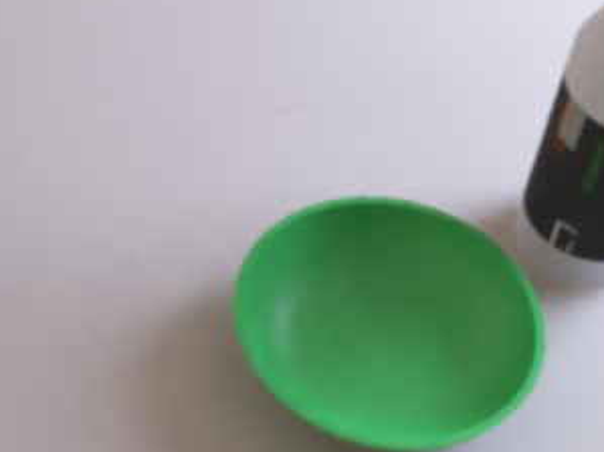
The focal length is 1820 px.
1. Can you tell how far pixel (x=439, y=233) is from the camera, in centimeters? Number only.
63.7
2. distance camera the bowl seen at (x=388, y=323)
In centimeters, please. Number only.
62.8
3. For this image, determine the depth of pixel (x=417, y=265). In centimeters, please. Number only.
64.0
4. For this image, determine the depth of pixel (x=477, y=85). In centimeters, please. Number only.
71.5
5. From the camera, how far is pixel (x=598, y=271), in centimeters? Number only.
64.8
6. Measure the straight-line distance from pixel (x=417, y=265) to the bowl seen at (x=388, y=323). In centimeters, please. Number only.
2.5
